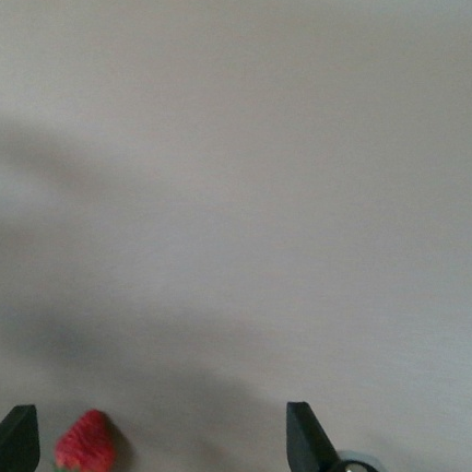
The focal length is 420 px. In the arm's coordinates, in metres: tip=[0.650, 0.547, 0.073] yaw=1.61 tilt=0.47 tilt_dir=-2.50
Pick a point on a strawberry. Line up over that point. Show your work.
Strawberry: at (85, 449)
Spot straight below the gripper: (203, 399)
Offset right in the image ~ -0.061 m
Offset up in the image ~ -0.025 m
Image right, in the arm's axes = (cos(yaw), sin(yaw)) = (cos(1.61), sin(1.61)) = (-0.039, 0.999)
Image up, in the arm's axes = (-sin(yaw), cos(yaw)) = (-0.999, -0.039)
Move = offset right * image right + offset up * image up = -0.061 * (-0.039, 0.999) + (-0.025) * (-0.999, -0.039) = (0.027, -0.060) m
Goal = tip + move = (0.650, 0.547) + (0.027, -0.060) = (0.677, 0.487) m
Length of the move = sqrt(0.027**2 + (-0.060)**2) = 0.066 m
Lined up before the move (within 0.02 m)? 0.066 >= 0.02, so no
